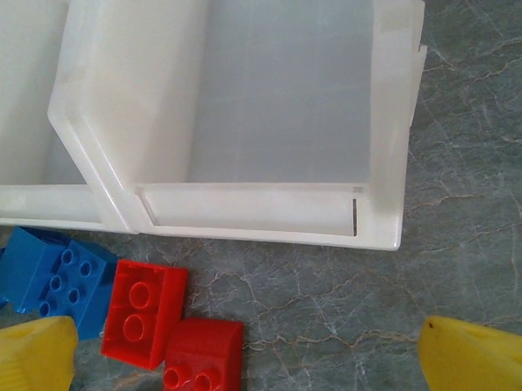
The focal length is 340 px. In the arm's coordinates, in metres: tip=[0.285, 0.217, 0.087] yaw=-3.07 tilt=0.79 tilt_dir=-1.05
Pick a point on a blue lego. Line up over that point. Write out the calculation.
Blue lego: pixel (30, 261)
Going straight down, the gripper lands at: (311, 315)
Gap right in the image ≈ -0.152 m
Gap up in the image ≈ 0.028 m
Image right, in the arm's axes = (cos(yaw), sin(yaw)) = (cos(-3.07), sin(-3.07)) = (-0.997, -0.072)
Image up, in the arm's axes = (-sin(yaw), cos(yaw)) = (0.072, -0.997)
Move = gap right × image right + gap up × image up = -0.152 × (-0.997, -0.072) + 0.028 × (0.072, -0.997) = (0.154, -0.017) m
Goal = tip + move = (0.285, 0.217) + (0.154, -0.017) = (0.439, 0.200) m
Distance to move = √(0.154² + (-0.017)²) = 0.155 m
Lined up before moving (within 0.02 m)? 0.155 ≥ 0.02, so no
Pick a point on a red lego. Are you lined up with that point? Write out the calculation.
Red lego: pixel (148, 291)
Going straight down, the gripper lands at: (311, 315)
Gap right in the image ≈ -0.074 m
Gap up in the image ≈ 0.011 m
Image right, in the arm's axes = (cos(yaw), sin(yaw)) = (cos(-3.07), sin(-3.07)) = (-0.997, -0.072)
Image up, in the arm's axes = (-sin(yaw), cos(yaw)) = (0.072, -0.997)
Move = gap right × image right + gap up × image up = -0.074 × (-0.997, -0.072) + 0.011 × (0.072, -0.997) = (0.075, -0.006) m
Goal = tip + move = (0.285, 0.217) + (0.075, -0.006) = (0.360, 0.211) m
Distance to move = √(0.075² + (-0.006)²) = 0.075 m
Lined up (within 0.02 m)? 0.075 ≥ 0.02, so no
